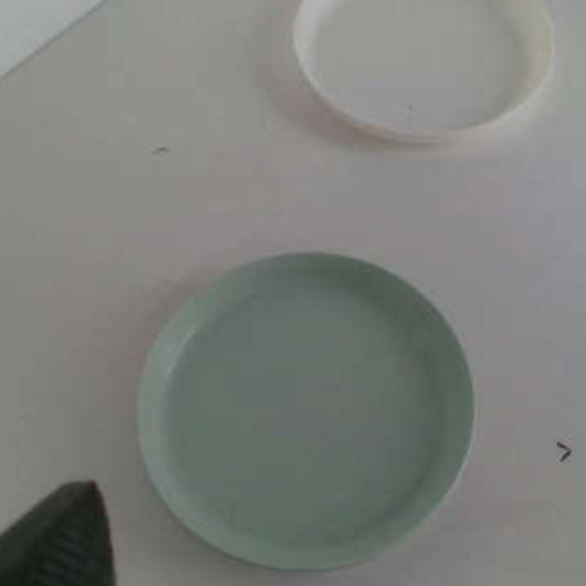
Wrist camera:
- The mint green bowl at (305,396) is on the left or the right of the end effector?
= left
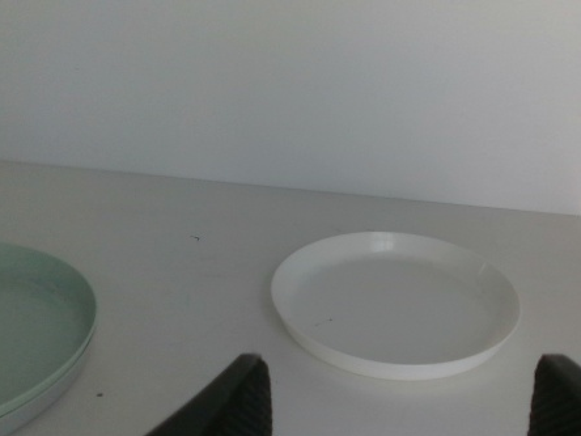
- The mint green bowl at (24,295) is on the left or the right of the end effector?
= left
